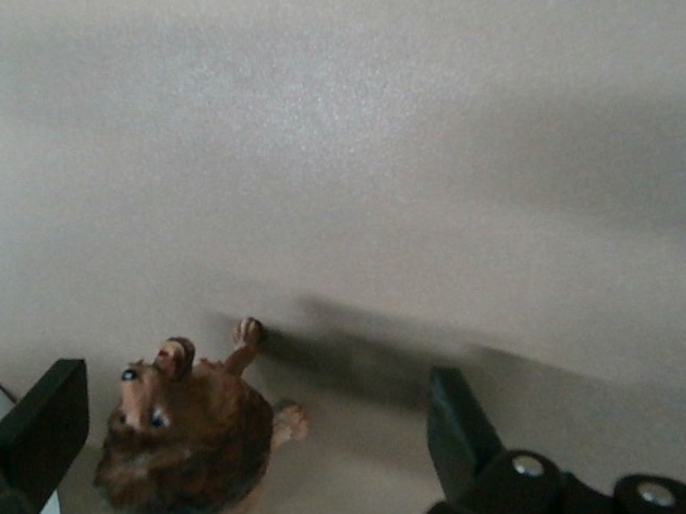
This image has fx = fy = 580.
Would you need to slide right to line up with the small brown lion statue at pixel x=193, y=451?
no
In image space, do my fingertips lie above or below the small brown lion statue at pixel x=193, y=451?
above
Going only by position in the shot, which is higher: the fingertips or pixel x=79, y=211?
pixel x=79, y=211
